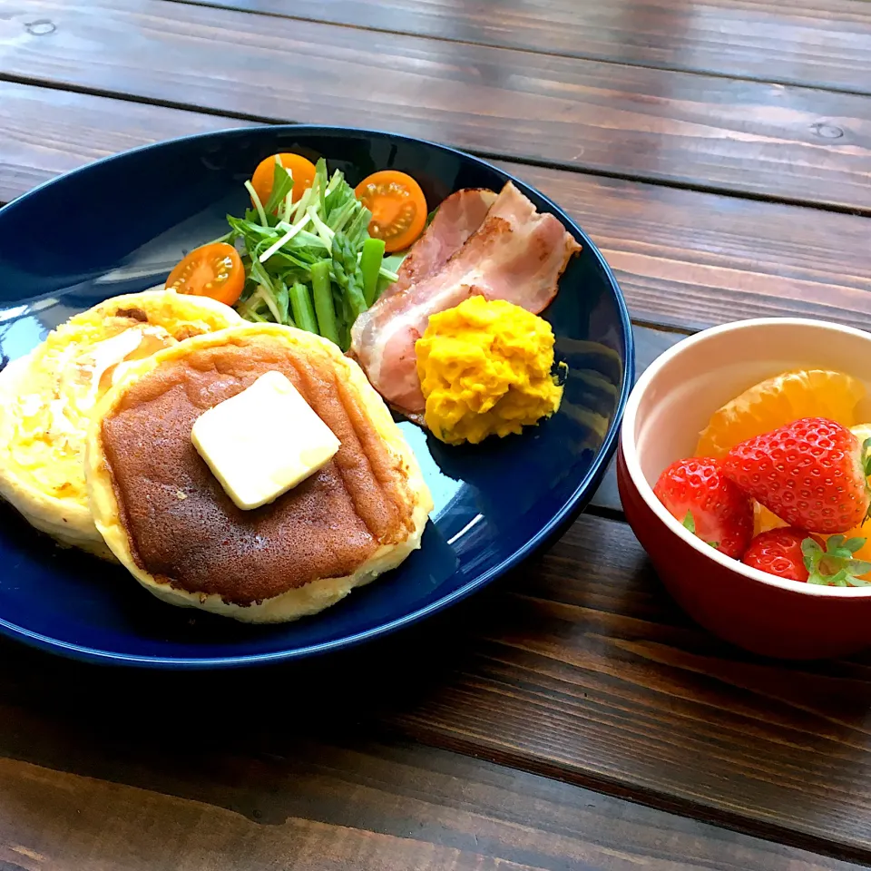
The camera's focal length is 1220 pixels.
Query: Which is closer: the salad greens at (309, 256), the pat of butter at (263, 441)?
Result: The pat of butter.
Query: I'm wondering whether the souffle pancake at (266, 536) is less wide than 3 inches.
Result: No.
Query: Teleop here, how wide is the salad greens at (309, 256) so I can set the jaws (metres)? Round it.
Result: 0.06 metres.
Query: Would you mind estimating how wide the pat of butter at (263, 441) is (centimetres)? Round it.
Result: 4 centimetres.
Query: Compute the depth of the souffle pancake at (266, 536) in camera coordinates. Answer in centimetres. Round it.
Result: 35 centimetres.
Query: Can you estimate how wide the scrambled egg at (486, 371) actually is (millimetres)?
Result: 51 millimetres.
